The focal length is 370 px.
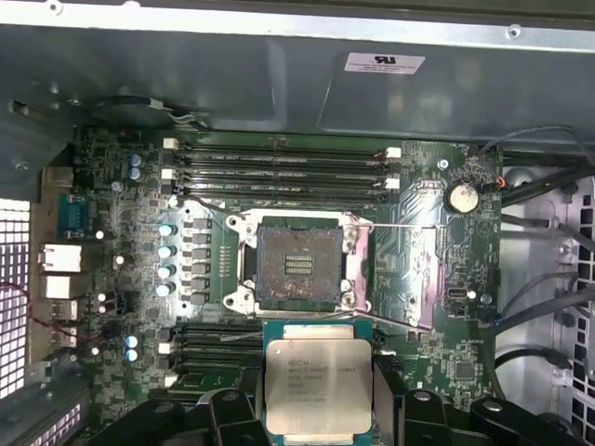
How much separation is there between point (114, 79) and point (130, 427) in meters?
0.16

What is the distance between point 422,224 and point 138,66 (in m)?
0.20

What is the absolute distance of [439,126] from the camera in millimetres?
234

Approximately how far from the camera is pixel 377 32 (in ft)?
0.36

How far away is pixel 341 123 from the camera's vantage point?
23.7 centimetres

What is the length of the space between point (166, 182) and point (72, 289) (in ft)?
0.30

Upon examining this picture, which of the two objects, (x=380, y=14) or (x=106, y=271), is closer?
(x=380, y=14)

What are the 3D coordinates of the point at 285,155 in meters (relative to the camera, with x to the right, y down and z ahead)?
(-0.008, -0.051, 0.259)

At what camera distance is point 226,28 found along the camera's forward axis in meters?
0.11

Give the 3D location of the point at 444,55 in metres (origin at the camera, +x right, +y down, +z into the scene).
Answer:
(0.056, -0.066, 0.139)

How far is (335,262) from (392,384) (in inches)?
5.50

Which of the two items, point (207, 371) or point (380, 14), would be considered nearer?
point (380, 14)

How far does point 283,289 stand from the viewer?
0.846 ft

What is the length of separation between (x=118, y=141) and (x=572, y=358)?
36.9 centimetres

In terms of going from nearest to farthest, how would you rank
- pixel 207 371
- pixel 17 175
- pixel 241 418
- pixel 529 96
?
1. pixel 241 418
2. pixel 529 96
3. pixel 17 175
4. pixel 207 371

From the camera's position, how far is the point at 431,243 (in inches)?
10.33

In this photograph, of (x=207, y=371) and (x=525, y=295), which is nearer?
(x=207, y=371)

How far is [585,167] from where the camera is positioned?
0.27 meters

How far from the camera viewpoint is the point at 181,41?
0.429ft

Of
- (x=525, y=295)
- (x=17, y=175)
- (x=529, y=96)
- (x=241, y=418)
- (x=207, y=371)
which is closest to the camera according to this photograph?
(x=241, y=418)

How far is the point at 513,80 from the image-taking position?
155mm

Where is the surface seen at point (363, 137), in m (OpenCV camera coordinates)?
(0.046, -0.063, 0.259)
